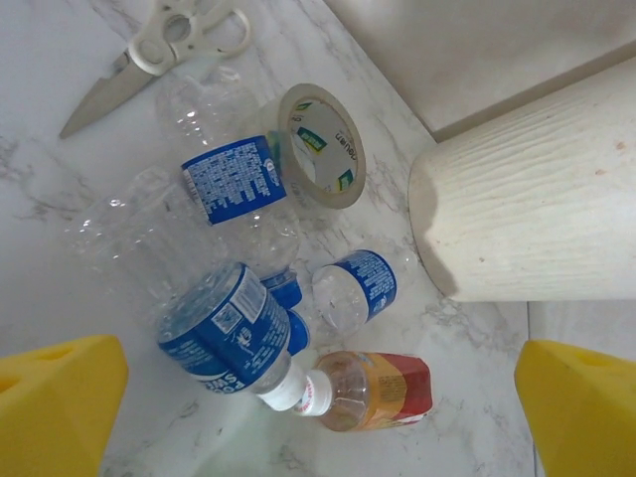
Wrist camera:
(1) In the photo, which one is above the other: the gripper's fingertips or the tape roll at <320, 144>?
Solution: The tape roll at <320, 144>.
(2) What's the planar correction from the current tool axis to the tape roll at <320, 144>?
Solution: Left by 3 millimeters; down by 28 millimeters.
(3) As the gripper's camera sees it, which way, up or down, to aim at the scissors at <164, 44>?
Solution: Up.
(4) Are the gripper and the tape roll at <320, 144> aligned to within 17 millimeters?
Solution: No.
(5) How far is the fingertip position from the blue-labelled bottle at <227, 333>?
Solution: Approx. 112 millimeters.
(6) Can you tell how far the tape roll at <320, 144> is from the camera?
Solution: Approx. 353 millimeters.
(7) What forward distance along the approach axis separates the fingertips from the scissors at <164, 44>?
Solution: Approx. 221 millimeters.
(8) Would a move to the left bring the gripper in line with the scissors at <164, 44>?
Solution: Yes.
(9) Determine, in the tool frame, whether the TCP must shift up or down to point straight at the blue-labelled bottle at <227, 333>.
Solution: Down.
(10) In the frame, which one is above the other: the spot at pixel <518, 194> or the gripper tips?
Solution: The spot at pixel <518, 194>.
